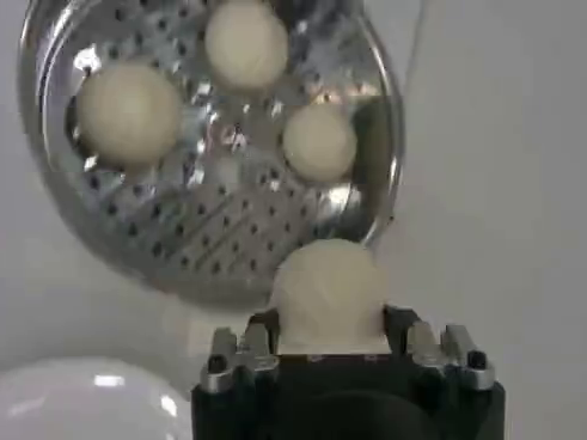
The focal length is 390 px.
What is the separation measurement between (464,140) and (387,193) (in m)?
0.40

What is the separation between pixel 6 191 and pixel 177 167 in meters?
0.21

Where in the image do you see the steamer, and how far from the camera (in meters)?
(173, 245), 0.327 meters

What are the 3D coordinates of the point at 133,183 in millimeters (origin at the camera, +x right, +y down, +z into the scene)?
(-126, -29, 315)

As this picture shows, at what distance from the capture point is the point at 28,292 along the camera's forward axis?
1.330 feet

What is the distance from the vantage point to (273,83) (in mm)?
381

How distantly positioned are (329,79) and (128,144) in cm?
22.0

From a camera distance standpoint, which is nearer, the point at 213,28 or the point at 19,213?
the point at 213,28

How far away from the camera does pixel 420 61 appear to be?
655mm

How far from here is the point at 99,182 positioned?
30.3 cm

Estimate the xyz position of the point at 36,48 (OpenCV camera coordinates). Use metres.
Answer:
(-0.167, -0.111, 0.262)

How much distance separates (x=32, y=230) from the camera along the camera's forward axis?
41.2 cm

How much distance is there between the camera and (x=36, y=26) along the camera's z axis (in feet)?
0.82

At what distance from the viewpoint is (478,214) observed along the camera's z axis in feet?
2.23

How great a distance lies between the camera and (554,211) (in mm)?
763

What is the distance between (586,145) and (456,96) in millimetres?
387

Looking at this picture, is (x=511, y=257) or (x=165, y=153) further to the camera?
(x=511, y=257)

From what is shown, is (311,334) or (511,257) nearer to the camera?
(311,334)
